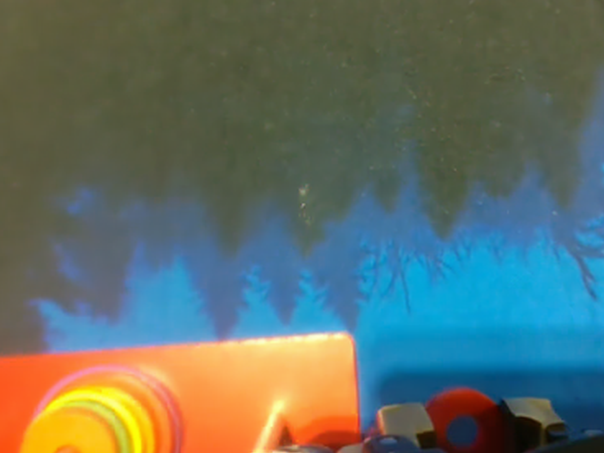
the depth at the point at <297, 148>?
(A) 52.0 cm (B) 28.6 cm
(B)
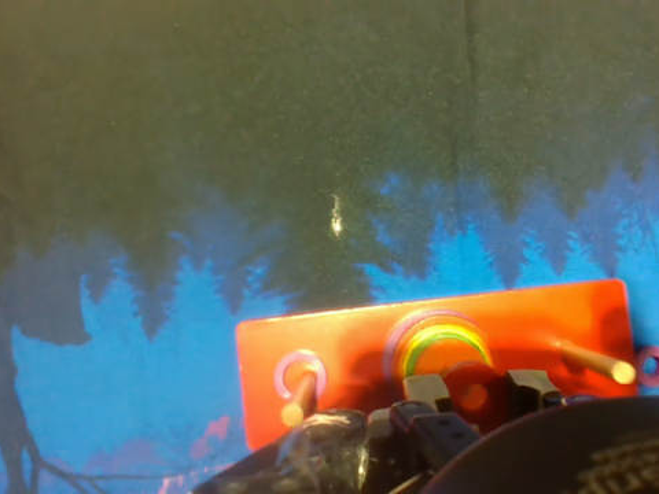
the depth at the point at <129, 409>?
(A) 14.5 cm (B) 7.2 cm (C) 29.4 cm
(C)
